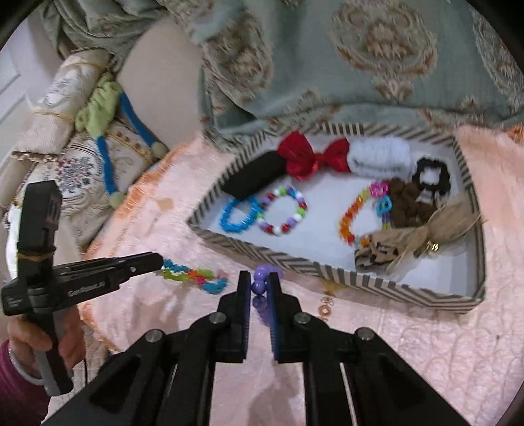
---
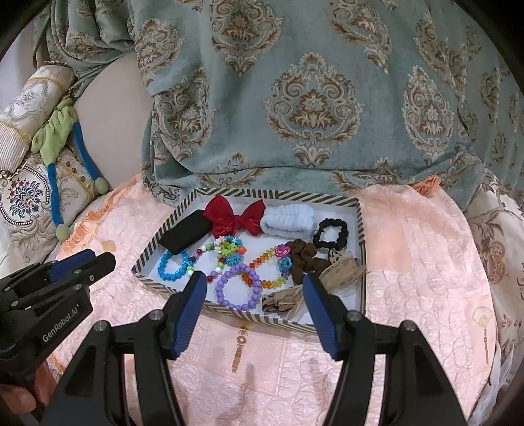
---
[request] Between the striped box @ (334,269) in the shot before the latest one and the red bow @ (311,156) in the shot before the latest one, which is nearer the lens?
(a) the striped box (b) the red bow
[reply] a
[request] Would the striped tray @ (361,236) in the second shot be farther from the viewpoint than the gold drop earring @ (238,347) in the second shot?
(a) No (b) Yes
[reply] b
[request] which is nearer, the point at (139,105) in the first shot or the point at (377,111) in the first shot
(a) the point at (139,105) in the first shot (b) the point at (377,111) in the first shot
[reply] b
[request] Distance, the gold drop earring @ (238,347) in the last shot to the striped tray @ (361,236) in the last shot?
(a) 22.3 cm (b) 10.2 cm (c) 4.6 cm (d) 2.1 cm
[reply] a
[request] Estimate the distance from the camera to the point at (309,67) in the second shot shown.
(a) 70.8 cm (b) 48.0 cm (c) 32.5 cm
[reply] c
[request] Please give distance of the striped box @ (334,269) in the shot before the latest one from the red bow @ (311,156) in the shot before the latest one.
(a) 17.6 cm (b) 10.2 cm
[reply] a
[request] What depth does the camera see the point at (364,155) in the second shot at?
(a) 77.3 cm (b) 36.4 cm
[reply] b
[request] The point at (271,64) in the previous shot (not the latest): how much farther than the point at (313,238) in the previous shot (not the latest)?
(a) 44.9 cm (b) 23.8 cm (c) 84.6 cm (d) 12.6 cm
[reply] d
